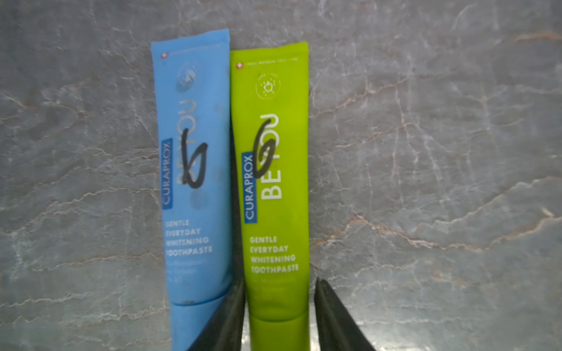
Estimate how far from the lens the green toothpaste tube at column 274, row 182 is.
9.1 cm.
Range to the surface at column 56, row 154?
12.0 cm.
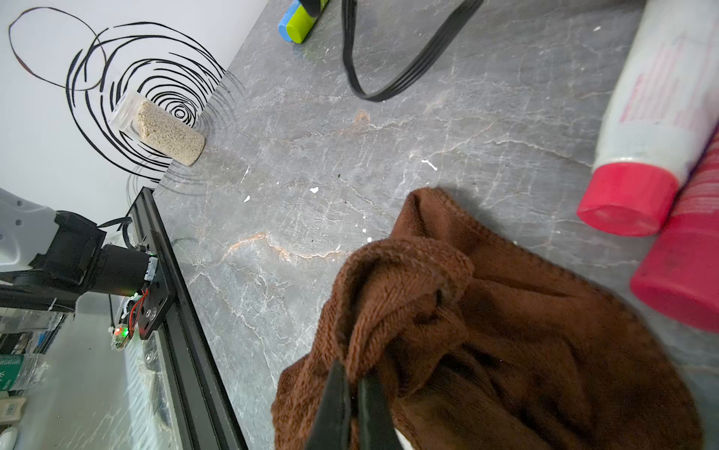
Estimate how far from the lens the brown cloth at column 506, row 330 is.
12.5 cm.
Range to the red cap at column 629, row 198?
10.0 cm.
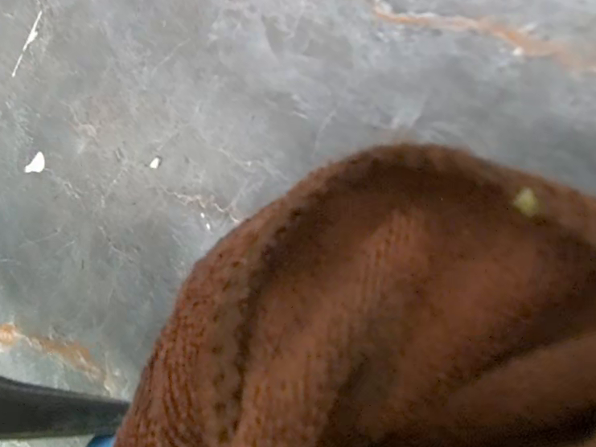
Estimate how far from the lens the surface at column 32, row 40 is.
18.6 cm.
Range to the surface at column 577, row 114?
10.8 cm.
